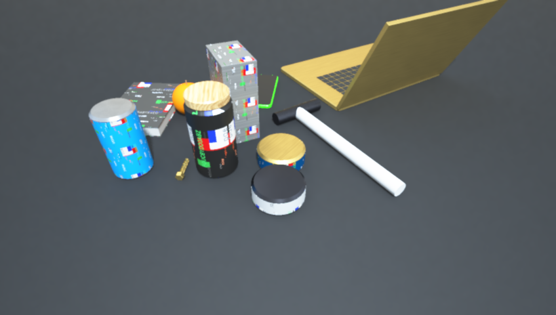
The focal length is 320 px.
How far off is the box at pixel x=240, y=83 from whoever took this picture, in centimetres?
about 53.7 centimetres
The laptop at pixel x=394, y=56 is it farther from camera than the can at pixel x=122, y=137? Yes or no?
yes
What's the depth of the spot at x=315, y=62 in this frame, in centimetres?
about 87.5 centimetres
